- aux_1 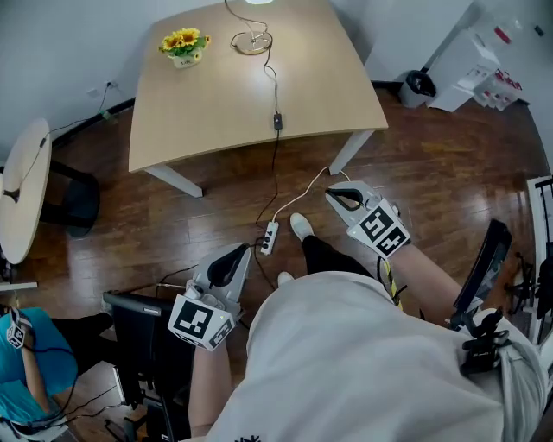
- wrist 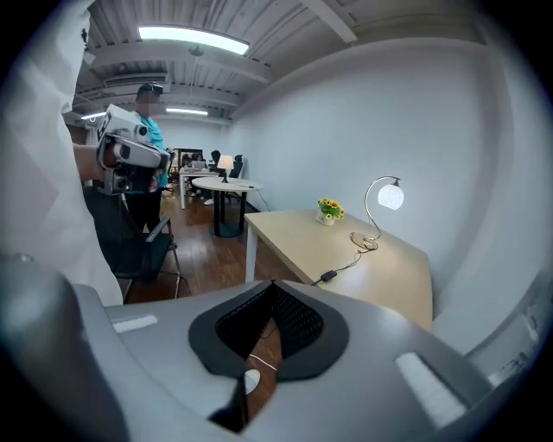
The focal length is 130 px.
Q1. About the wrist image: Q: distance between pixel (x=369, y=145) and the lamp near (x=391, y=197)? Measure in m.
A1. 0.75m

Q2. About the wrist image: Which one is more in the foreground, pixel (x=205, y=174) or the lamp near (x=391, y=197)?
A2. the lamp near (x=391, y=197)

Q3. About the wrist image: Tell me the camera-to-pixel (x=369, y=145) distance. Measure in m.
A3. 0.94m

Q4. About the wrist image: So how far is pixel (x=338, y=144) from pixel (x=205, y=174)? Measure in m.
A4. 2.39m

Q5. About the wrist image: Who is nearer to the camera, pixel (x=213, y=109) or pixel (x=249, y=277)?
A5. pixel (x=249, y=277)

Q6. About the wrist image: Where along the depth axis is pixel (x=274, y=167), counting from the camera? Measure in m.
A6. 2.13m

